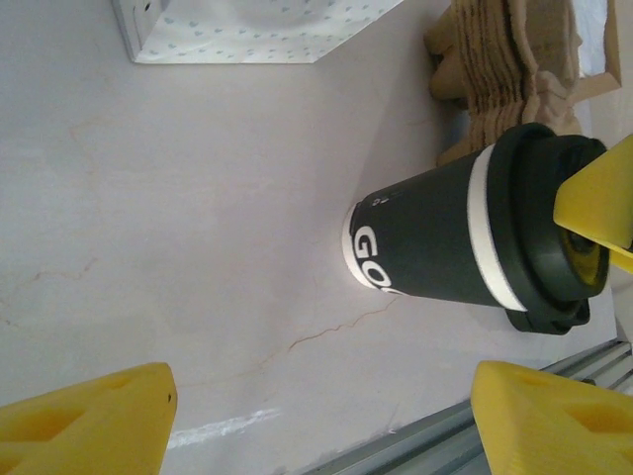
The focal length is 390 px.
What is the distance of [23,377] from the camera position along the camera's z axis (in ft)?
0.45

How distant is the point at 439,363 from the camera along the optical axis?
11.51 inches

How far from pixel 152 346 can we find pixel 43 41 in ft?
0.43

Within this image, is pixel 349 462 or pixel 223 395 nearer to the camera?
pixel 223 395

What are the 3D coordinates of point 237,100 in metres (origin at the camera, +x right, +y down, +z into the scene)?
(-0.042, -0.073, 0.206)

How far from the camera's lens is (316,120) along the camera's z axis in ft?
0.79

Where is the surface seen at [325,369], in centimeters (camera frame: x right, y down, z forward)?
(0.5, 7.6, 22.3)

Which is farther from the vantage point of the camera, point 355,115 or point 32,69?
point 355,115

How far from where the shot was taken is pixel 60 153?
152mm

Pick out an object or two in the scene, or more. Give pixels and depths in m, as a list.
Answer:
- takeout coffee (435, 247): 0.179 m
- counter (178, 218): 0.179 m

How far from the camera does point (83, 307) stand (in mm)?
151

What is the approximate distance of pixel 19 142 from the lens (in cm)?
14.4

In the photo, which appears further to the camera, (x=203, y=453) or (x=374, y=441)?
(x=374, y=441)

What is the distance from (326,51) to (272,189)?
91 mm

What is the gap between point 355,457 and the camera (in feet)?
0.75

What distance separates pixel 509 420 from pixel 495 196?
9.9 cm

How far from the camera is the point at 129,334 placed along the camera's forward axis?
0.526 ft

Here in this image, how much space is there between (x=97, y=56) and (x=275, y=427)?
0.629ft
